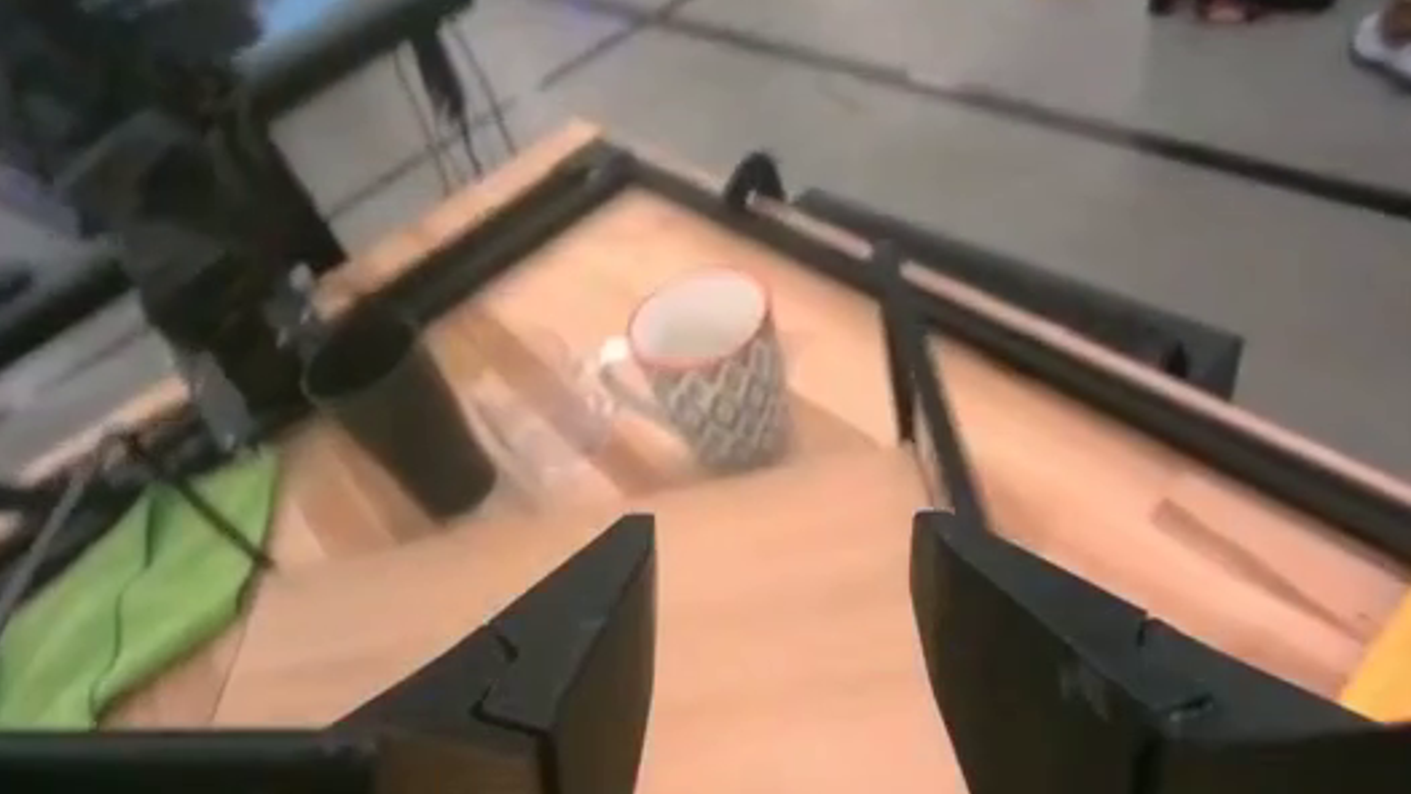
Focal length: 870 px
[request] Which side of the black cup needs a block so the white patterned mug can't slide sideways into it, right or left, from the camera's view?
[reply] right
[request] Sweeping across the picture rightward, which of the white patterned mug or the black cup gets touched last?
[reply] the white patterned mug
